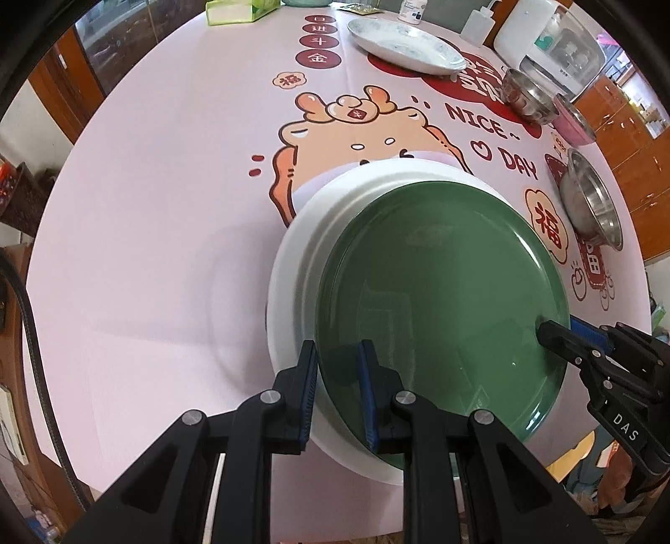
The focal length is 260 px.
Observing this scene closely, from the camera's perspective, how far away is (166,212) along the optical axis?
0.155 meters

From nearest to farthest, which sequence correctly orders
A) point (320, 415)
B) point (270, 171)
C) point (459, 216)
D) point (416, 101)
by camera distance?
point (320, 415) → point (459, 216) → point (270, 171) → point (416, 101)

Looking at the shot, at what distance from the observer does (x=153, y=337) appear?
0.444 feet

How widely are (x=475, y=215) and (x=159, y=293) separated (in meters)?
0.218

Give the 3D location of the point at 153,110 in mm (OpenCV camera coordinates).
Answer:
(-195, -188, 178)

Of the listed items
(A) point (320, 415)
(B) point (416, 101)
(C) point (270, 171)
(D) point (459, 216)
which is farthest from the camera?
(B) point (416, 101)

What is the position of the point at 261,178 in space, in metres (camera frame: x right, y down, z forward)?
(-0.052, -0.076, 0.170)

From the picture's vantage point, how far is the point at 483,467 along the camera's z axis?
4.6cm

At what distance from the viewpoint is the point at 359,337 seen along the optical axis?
0.128 meters

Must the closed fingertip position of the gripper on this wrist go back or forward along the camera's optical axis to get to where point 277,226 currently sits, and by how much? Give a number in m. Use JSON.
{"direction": "forward", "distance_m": 0.033}

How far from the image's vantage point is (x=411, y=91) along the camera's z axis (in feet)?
0.736

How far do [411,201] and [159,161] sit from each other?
0.204m

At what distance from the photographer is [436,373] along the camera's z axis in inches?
5.19

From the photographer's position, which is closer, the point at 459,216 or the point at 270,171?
the point at 459,216

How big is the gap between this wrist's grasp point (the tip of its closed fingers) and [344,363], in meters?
0.010

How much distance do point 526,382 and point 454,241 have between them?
0.112 metres

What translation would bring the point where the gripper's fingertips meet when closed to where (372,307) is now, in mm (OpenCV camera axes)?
(20, -22, 3)

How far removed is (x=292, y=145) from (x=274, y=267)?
110 millimetres

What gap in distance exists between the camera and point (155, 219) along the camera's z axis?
153 millimetres

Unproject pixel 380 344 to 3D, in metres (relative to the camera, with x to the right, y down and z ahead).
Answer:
(0.025, 0.032, 0.130)

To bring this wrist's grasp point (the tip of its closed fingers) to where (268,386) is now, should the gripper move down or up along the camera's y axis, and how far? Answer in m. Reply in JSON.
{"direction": "down", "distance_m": 0.025}

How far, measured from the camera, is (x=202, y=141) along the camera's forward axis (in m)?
0.174

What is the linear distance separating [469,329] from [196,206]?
0.200 meters

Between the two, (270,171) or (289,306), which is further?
(270,171)

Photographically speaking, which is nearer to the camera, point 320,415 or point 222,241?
point 320,415

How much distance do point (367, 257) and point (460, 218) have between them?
0.073 meters

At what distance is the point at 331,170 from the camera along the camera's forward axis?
17.9cm
